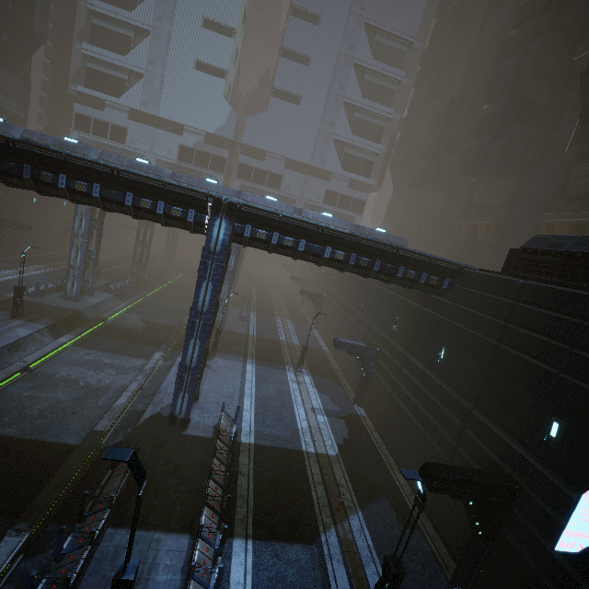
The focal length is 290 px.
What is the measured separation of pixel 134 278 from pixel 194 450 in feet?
104

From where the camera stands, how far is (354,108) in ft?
167

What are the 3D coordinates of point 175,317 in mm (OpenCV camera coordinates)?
(-13861, 2622, 34250)

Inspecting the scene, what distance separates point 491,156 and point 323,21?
36.6 m

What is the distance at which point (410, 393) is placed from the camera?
58.4 ft

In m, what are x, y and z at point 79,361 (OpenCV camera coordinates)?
(-15.30, 4.75, 20.97)

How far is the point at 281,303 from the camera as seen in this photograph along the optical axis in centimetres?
5066

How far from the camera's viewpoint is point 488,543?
35.3 ft

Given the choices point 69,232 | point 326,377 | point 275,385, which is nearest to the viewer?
point 275,385

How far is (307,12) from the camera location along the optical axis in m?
46.8

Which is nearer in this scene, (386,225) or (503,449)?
(503,449)

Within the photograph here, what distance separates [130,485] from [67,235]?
152 ft

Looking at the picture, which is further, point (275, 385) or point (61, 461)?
point (275, 385)

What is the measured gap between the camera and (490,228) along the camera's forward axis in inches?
1299

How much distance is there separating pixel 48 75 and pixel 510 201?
81455mm

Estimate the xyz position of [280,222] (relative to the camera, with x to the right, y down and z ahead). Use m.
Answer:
(-0.67, -3.38, 13.80)

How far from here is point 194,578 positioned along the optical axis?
8.74 metres

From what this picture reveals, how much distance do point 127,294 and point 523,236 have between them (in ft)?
145

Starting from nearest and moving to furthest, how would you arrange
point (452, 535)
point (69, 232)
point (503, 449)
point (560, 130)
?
1. point (503, 449)
2. point (452, 535)
3. point (560, 130)
4. point (69, 232)

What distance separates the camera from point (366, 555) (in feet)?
38.1

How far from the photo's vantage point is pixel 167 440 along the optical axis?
48.0 ft

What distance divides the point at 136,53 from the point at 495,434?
6289 centimetres

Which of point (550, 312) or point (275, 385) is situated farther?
point (275, 385)
